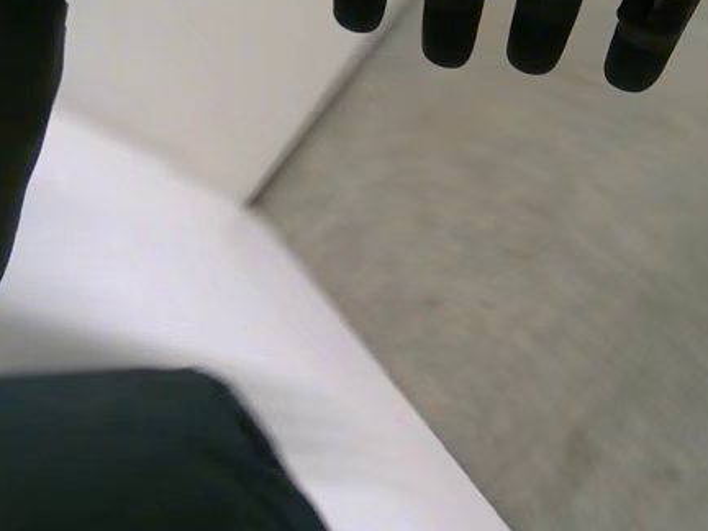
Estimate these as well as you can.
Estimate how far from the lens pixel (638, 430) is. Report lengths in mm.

Pixel (638, 430) lies at roughly 605 millimetres from the camera.

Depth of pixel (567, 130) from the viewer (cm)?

The range from the camera to pixel (567, 130) is 73.4 centimetres.

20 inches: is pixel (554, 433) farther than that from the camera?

yes

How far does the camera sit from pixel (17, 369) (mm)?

The z-distance from the camera to pixel (17, 369) is 348 millimetres.

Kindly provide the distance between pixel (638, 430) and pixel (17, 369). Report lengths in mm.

Between pixel (638, 430) and pixel (17, 369), the distance is 529 millimetres.

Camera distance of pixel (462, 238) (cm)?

From where the picture was taken, pixel (462, 238) is about 77.6 centimetres away.

